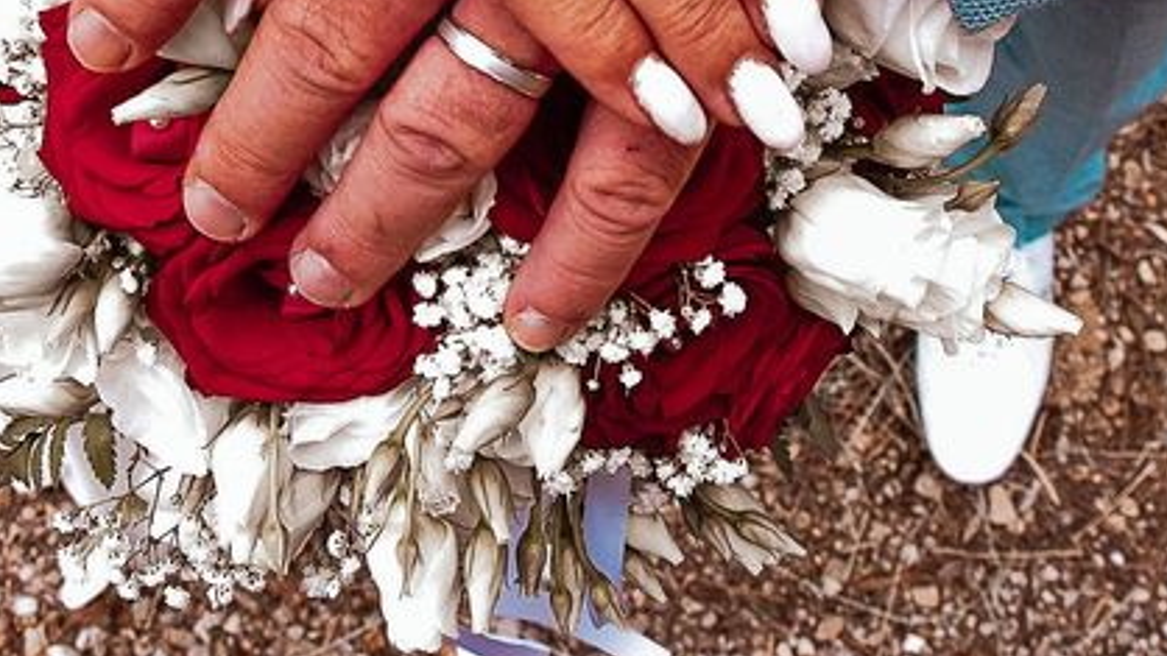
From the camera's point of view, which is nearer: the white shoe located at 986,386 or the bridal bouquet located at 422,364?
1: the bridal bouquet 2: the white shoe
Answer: 1
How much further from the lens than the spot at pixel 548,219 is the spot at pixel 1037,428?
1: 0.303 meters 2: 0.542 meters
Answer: 2
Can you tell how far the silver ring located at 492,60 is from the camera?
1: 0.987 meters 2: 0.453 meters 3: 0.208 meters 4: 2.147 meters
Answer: 2
